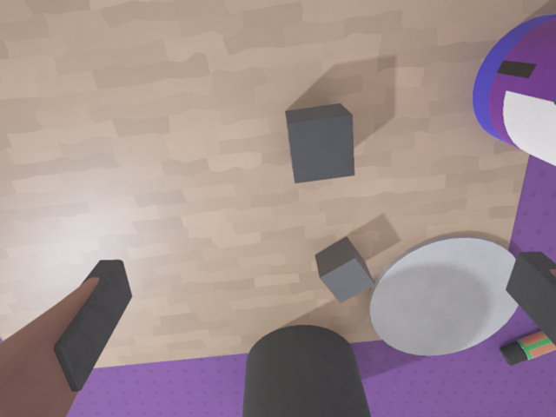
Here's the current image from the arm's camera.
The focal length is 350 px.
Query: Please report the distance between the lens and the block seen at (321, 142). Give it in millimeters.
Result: around 157 millimetres
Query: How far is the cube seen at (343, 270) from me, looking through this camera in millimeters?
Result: around 196 millimetres
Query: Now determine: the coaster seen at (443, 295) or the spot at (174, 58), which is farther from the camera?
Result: the coaster seen at (443, 295)
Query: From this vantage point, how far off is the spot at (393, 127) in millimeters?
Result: around 183 millimetres
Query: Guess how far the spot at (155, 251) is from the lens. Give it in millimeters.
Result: around 215 millimetres
